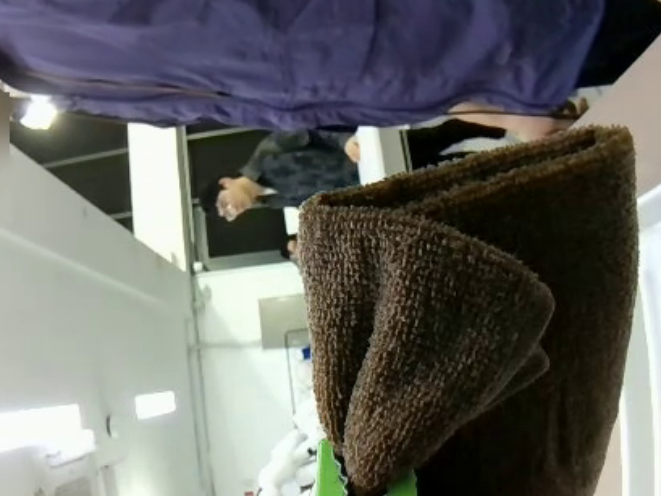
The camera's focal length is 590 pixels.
depth reading for the brown towel at pixel (466, 302) (meters): 0.1
depth reading for pixel (105, 281) (meters): 3.9
depth reading for pixel (107, 477) (meters): 3.3
depth reading for pixel (388, 385) (meters): 0.1
